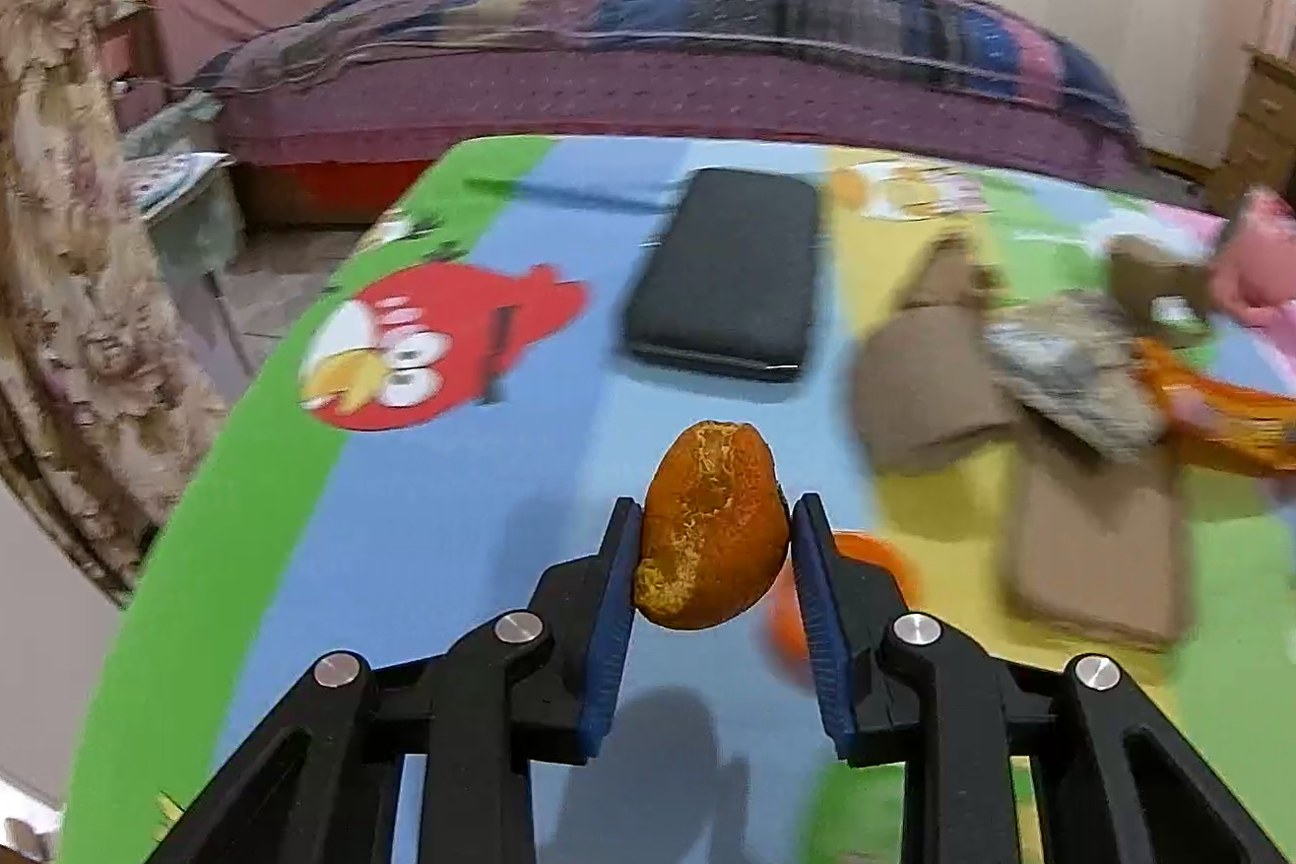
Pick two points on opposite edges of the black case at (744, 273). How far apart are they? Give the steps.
Physical size ≈ 7.3 cm
Edges: (649, 260), (814, 284)
Size in pixels = sqrt((814 - 649)^2 + (284 - 260)^2) = 167 px
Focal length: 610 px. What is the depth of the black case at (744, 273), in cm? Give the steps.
Depth = focal length * physical size / size in pixels = 610 * 7.3 / 167 = 26.7 cm
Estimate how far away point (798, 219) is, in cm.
30.0
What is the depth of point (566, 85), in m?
0.99
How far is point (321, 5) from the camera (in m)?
1.45
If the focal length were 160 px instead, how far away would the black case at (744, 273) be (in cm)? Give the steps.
Depth = focal length * physical size / size in pixels = 160 * 7.3 / 167 = 7.0 cm
